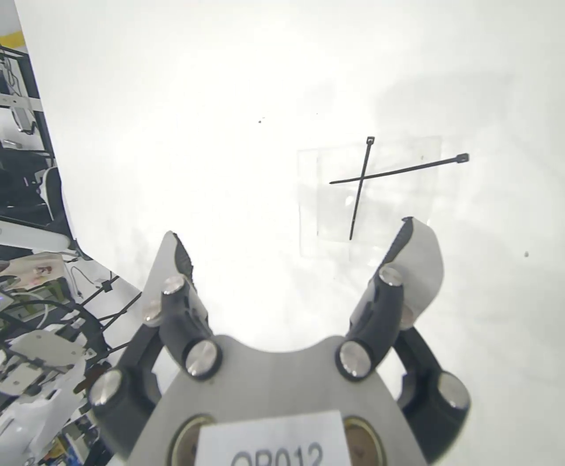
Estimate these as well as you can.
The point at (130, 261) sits 42.3 cm from the camera.
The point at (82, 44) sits 27.9 cm from the camera.
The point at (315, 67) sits 16.3 cm from the camera.
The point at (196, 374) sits 5.5 cm from the camera.
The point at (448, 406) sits 6.3 cm from the camera.
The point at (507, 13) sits 10.9 cm from the camera.
